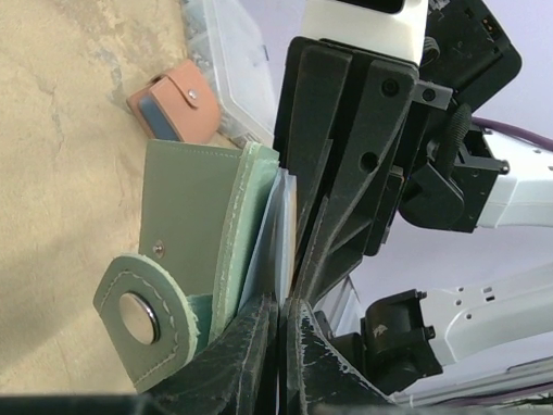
(1) Can you tell how far pixel (x=438, y=28) is from the camera in m?
Solution: Roughly 0.272 m.
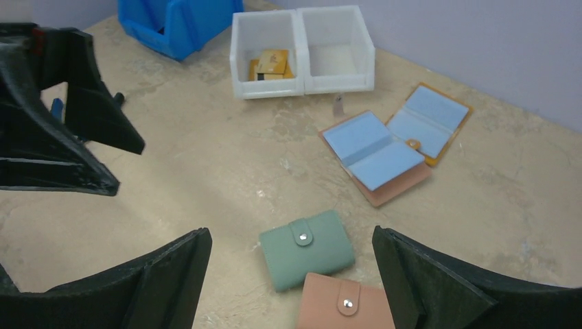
(2) Can you tell how far pixel (x=480, y=228) is from the camera in m?
Solution: Roughly 0.404 m.
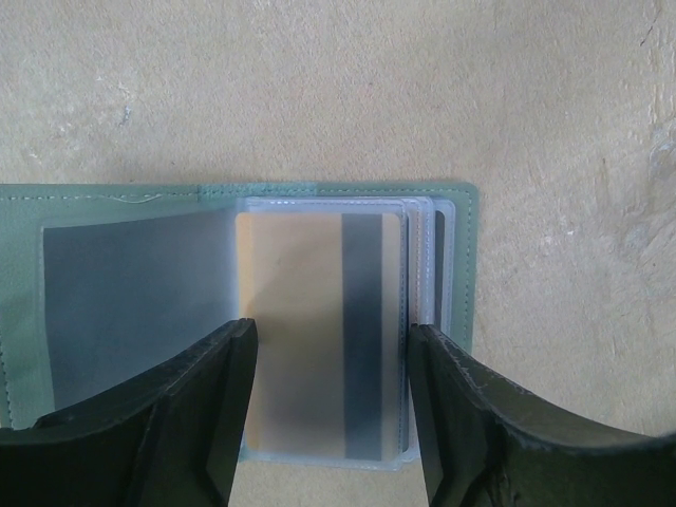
(3) Can you tell how far pixel (x=210, y=467) is from the camera in m?
Solution: Roughly 0.104 m.
